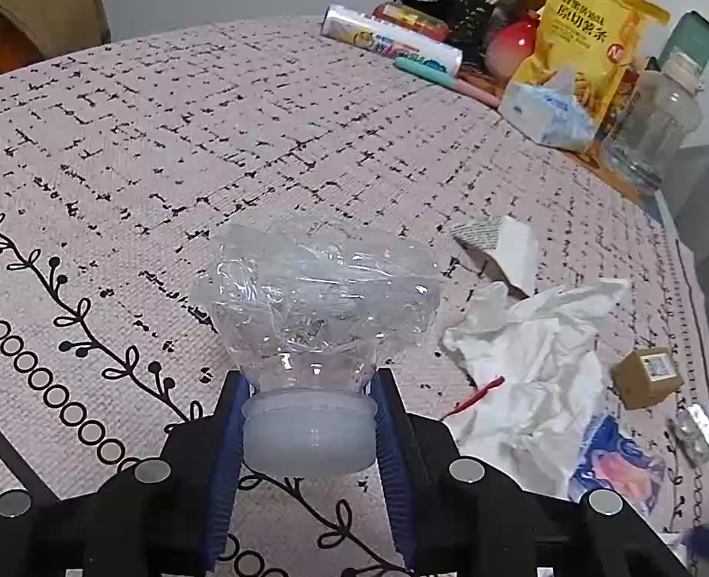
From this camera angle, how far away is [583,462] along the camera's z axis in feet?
0.69

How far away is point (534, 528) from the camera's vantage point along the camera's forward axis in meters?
0.07

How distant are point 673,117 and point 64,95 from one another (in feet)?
2.50

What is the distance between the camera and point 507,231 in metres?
0.30

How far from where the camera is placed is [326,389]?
10.2cm

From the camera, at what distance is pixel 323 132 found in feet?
1.22

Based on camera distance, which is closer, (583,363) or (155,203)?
(583,363)

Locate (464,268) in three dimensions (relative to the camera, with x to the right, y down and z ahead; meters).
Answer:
(0.074, -0.013, 0.309)

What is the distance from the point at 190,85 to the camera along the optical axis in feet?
1.20

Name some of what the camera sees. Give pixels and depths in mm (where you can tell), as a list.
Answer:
- tablecloth (124, 158): 268 mm
- crushed clear plastic bottle (319, 311)

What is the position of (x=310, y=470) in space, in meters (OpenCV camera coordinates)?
(-0.009, 0.040, 0.097)

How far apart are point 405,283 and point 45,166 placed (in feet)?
0.79

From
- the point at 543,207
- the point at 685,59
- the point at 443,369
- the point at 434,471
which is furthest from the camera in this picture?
the point at 685,59

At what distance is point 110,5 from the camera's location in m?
1.37

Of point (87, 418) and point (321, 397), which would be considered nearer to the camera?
point (321, 397)

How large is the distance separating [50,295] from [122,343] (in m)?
0.04

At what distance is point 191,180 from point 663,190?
40.19 inches

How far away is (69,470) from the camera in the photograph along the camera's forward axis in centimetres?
13.8
